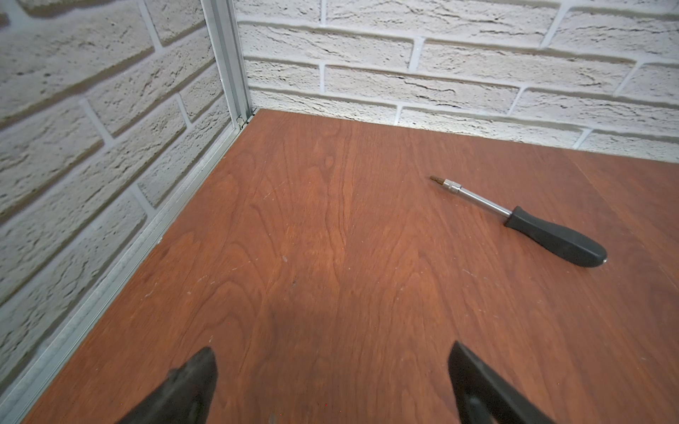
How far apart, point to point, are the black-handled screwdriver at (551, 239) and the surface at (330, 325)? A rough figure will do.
245mm.
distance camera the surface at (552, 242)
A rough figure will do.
250mm.
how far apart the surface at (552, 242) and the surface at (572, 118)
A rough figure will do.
297mm.
